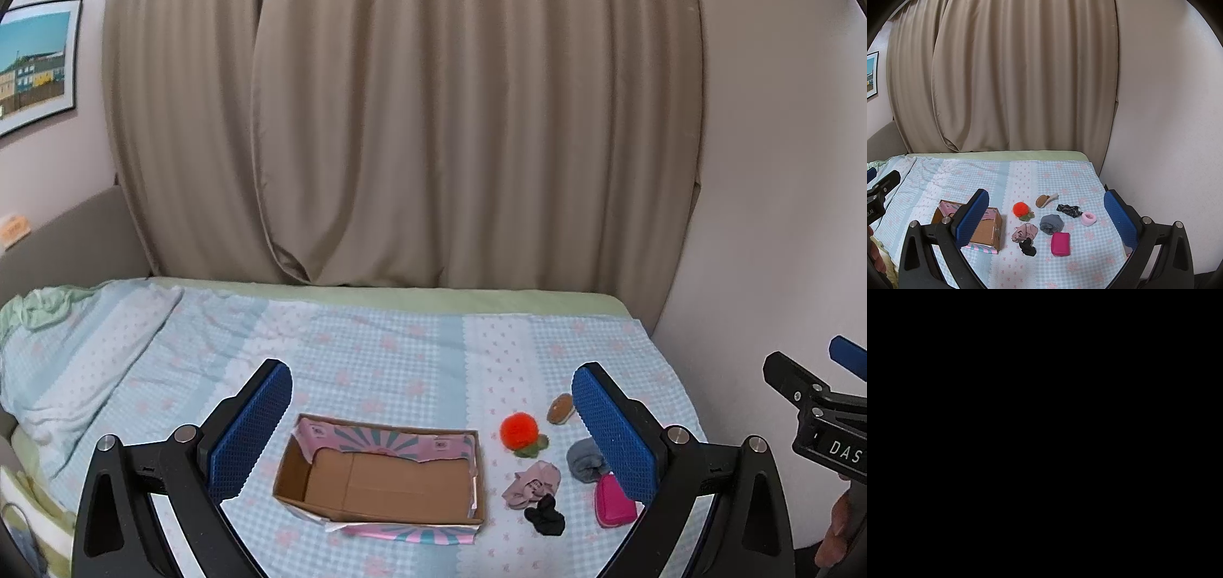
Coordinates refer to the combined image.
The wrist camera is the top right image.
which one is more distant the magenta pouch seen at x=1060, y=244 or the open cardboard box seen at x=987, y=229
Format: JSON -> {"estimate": "open cardboard box"}
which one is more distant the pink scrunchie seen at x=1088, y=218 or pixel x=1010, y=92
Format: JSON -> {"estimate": "pixel x=1010, y=92"}
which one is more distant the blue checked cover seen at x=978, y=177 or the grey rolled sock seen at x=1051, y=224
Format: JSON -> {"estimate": "blue checked cover"}
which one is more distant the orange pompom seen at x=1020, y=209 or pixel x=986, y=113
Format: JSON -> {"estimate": "pixel x=986, y=113"}
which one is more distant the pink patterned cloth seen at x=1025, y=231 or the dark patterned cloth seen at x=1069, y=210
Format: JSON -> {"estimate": "dark patterned cloth"}
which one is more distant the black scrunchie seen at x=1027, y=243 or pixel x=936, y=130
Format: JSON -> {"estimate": "pixel x=936, y=130"}
